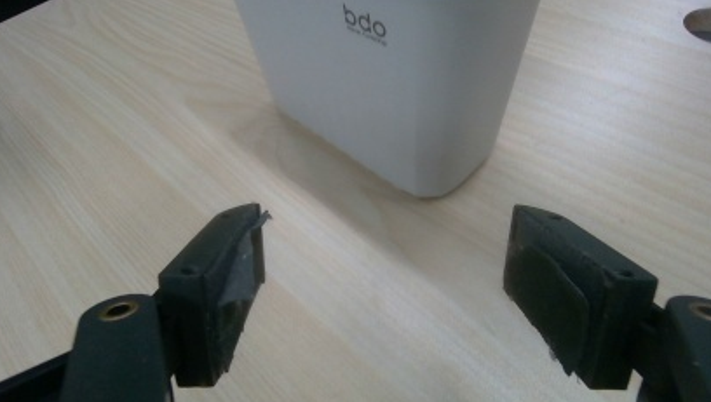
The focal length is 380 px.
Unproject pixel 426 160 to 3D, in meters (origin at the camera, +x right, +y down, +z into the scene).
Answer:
(0.032, -0.019, 0.176)

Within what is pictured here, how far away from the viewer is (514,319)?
0.164m

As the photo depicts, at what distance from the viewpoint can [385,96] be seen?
15.5 centimetres

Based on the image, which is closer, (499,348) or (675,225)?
(499,348)

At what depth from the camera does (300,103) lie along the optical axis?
222mm

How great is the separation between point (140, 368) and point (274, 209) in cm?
16.1

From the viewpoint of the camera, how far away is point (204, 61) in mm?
301

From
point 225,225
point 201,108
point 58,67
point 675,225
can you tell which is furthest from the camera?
point 58,67

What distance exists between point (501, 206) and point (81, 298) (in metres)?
0.223

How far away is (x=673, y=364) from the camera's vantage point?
58mm

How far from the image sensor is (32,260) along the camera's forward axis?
0.209m

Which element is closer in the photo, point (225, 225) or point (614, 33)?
point (225, 225)

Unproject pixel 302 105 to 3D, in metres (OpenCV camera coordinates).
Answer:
(-0.031, -0.056, 0.220)

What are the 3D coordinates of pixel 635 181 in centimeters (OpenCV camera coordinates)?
(14.5, -1.0, 19.8)

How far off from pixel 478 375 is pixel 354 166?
12.5 centimetres

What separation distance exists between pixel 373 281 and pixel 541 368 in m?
0.078

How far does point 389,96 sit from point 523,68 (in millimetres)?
152

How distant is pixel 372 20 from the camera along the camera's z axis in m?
0.130

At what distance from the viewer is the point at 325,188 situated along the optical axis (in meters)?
0.215

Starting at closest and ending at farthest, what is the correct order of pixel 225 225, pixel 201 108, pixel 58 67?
pixel 225 225 → pixel 201 108 → pixel 58 67

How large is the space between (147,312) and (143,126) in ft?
0.798

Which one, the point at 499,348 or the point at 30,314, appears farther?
the point at 30,314

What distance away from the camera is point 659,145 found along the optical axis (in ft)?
0.689
